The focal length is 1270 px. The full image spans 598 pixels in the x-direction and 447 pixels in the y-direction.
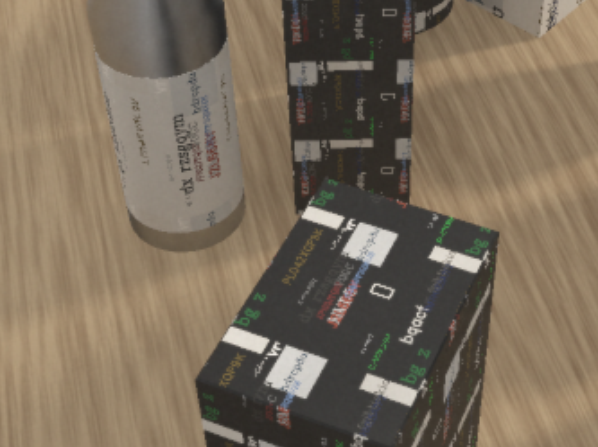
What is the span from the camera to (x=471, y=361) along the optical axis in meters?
0.465

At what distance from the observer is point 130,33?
567mm

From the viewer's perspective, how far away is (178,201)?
2.104 feet

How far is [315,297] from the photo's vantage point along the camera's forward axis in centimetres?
42.3

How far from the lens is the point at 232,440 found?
16.56 inches

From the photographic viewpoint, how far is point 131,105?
0.598 meters

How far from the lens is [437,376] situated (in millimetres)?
412

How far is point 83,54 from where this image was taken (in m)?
0.780
